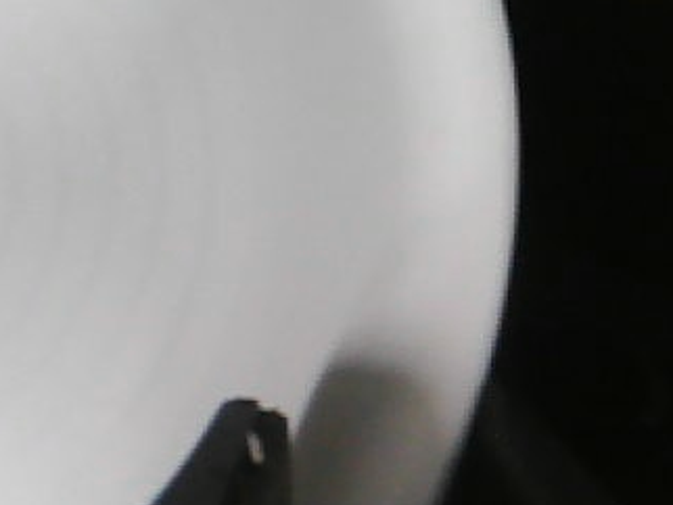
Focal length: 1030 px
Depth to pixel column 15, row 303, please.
Looking through the camera, pixel column 15, row 303 is about 151mm away.
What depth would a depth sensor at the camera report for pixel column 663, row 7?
Pixel column 663, row 7 has a depth from the camera of 135mm.
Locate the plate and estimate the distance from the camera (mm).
column 9, row 134, 154mm
